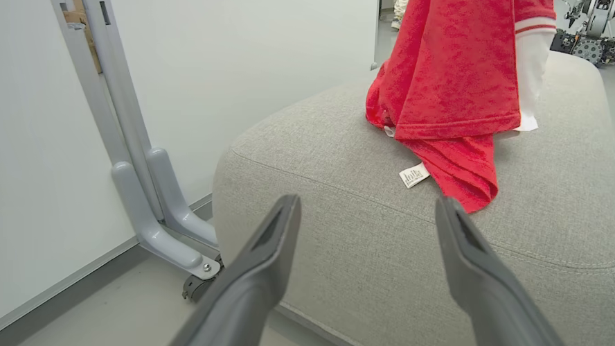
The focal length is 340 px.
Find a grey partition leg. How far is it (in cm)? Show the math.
Location: (143, 213)
Edges: (111, 177), (202, 278)
Size in pixels = sqrt((202 - 111)^2 + (278 - 177)^2) = 136 px
Physical size: about 25.0 cm
Depth = focal length * physical size / size in pixels = 340 * 25.0 / 136 = 62.5 cm
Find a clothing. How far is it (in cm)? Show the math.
Location: (461, 54)
Edges: (397, 35), (539, 92)
Size in pixels = sqrt((539 - 397)^2 + (92 - 35)^2) = 153 px
Physical size: about 16.9 cm
Depth = focal length * physical size / size in pixels = 340 * 16.9 / 153 = 37.6 cm
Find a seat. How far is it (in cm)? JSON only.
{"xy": [399, 241], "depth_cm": 36.6}
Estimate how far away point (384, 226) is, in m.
0.373
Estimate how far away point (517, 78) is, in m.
0.359
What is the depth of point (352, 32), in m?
1.200
